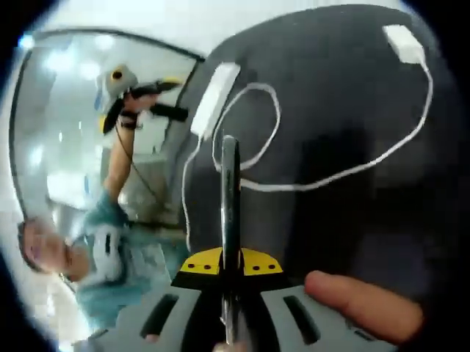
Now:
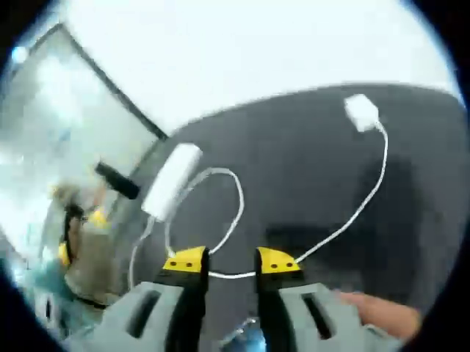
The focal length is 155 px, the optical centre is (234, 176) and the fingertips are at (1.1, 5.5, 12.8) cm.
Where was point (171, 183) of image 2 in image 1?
[212, 104]
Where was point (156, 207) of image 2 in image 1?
[202, 127]
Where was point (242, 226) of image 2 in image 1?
[277, 141]
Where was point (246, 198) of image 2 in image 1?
[282, 114]
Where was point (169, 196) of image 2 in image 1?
[211, 116]
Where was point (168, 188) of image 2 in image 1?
[210, 108]
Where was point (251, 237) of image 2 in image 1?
[285, 152]
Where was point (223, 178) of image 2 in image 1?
[259, 94]
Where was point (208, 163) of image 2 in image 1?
[245, 79]
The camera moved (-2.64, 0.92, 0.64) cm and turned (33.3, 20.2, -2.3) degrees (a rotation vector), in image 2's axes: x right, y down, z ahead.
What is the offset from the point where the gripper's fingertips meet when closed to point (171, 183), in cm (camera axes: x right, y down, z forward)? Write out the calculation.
Match in image 1: (212, 104)
Lens distortion: too large to triangulate
Depth: about 32.5 cm
Right of the camera: about -13.9 cm
Down from the camera: about 1.7 cm
From the fingertips = (right, down, depth) - fingertips = (-13.9, 1.7, 32.5) - (1.1, 5.5, 12.8) = (-15.0, -3.8, 19.7) cm
Would the fingertips close on that exact spot? no
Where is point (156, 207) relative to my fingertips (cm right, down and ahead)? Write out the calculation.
Match in image 1: (202, 127)
Lens distortion: too large to triangulate
Depth: about 30.2 cm
Right of the camera: about -16.8 cm
Down from the camera: about 6.9 cm
From the fingertips = (right, down, depth) - fingertips = (-16.8, 6.9, 30.2) - (1.1, 5.5, 12.8) = (-17.9, 1.4, 17.4) cm
Would the fingertips close on that exact spot? no
